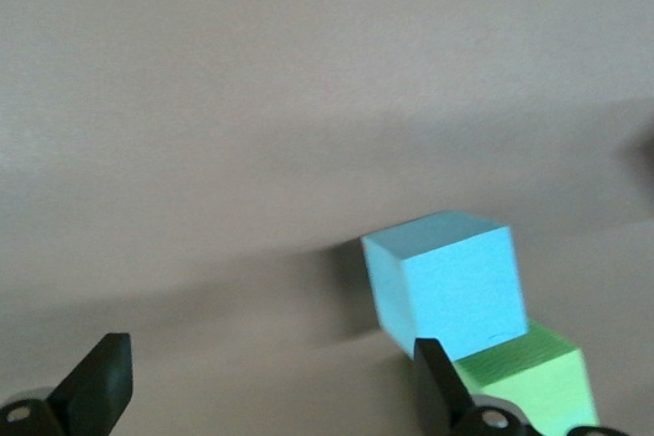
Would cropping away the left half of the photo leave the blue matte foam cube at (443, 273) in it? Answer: Yes.
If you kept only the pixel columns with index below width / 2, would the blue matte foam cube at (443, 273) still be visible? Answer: No.
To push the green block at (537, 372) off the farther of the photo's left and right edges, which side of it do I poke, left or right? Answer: Right.
